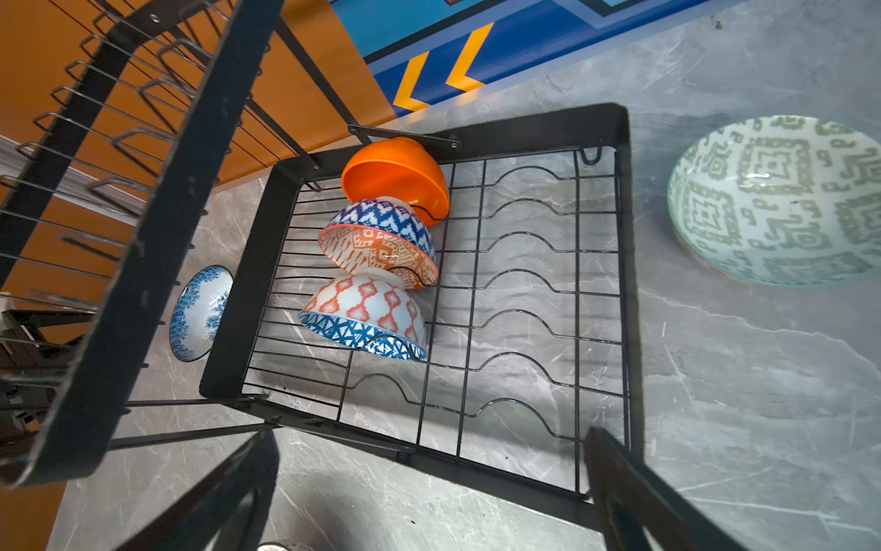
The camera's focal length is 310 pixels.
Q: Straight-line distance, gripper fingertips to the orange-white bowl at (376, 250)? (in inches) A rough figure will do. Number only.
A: 11
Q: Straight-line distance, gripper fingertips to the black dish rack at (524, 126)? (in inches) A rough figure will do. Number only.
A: 11
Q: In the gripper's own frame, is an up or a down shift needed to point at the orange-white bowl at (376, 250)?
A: down
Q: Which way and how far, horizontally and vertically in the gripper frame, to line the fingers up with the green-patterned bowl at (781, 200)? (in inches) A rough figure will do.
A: right by 11, then up by 1
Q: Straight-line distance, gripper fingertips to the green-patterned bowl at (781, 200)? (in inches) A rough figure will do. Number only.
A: 13
